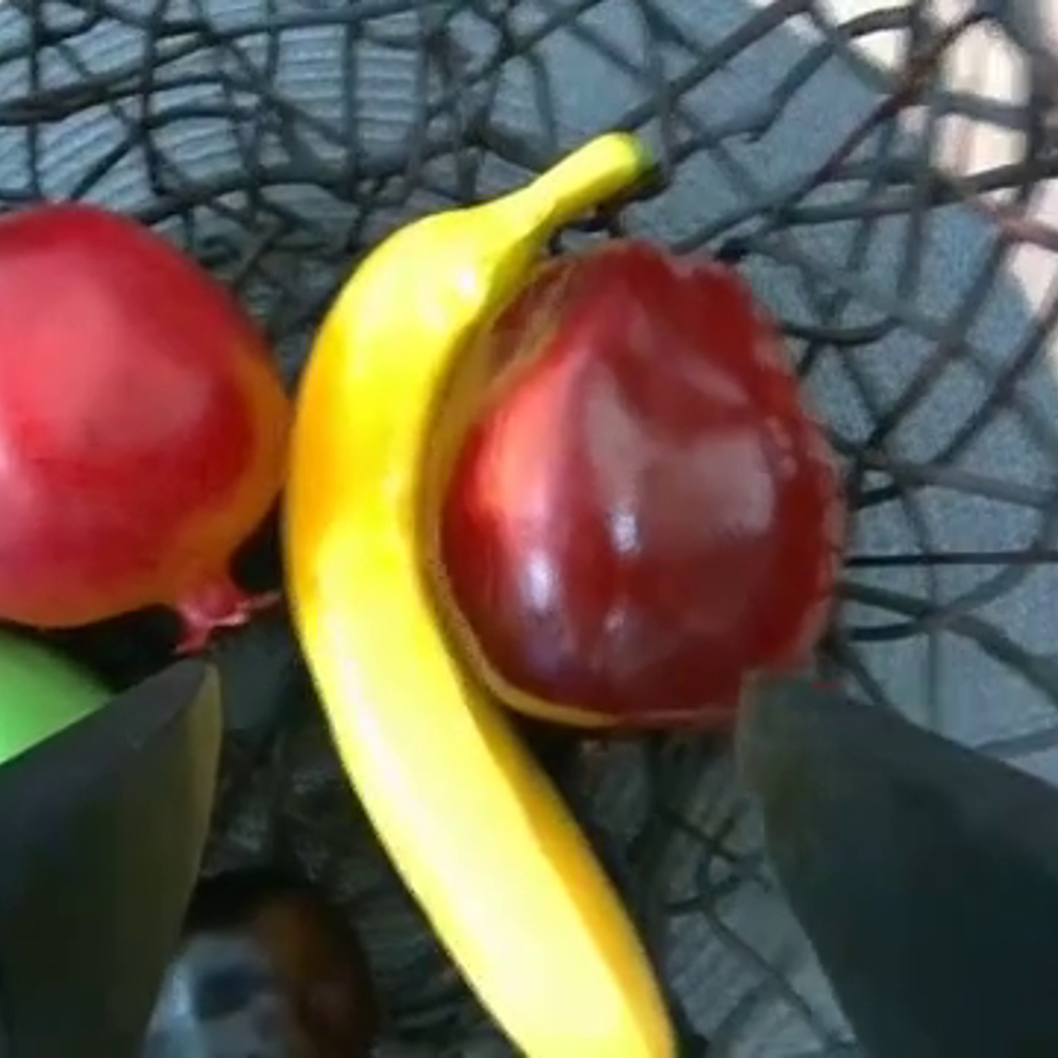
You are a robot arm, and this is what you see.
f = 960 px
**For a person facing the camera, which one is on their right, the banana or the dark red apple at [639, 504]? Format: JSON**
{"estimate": "the banana"}

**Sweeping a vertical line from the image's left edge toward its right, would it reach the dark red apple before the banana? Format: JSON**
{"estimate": "no"}

